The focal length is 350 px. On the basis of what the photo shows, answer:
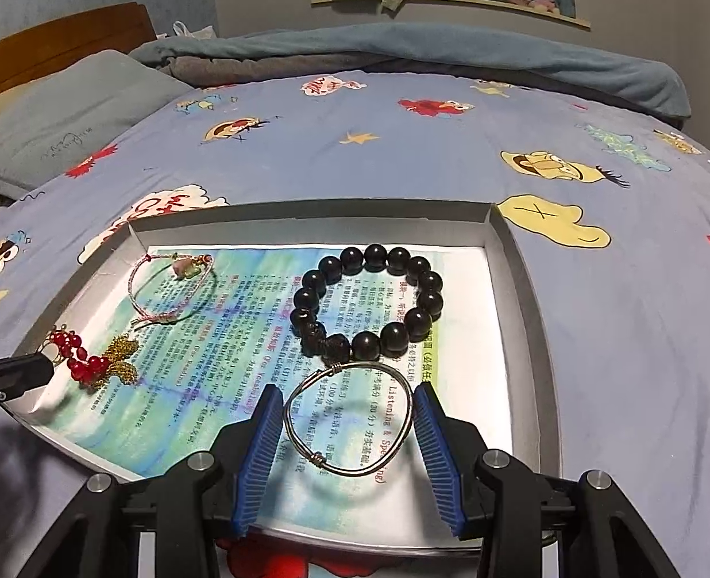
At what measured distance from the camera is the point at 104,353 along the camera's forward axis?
18.8cm

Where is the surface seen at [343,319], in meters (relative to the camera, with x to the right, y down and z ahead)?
(-0.006, 0.016, 0.192)

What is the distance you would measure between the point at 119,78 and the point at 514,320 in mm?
1180

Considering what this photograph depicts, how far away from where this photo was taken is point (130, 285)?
240 mm

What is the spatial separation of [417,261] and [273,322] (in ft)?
0.299

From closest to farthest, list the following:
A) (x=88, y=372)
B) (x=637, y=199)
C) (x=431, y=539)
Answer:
(x=431, y=539), (x=88, y=372), (x=637, y=199)

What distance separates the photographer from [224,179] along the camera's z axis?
37.0cm

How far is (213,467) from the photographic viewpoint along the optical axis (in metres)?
0.069

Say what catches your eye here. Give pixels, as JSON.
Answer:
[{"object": "black bracelet", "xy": [370, 305]}, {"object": "wire bangle", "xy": [350, 420]}]

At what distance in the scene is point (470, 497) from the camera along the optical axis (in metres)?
0.064

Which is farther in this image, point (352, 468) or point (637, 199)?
point (637, 199)

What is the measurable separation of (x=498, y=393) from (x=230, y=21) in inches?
99.56

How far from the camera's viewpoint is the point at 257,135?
0.487 meters

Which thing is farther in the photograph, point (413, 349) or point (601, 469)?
point (413, 349)

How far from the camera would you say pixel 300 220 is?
238 mm

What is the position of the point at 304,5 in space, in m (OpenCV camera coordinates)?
(-0.285, -1.709, 1.604)

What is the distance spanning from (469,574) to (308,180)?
0.337 m

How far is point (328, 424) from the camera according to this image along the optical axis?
0.488ft
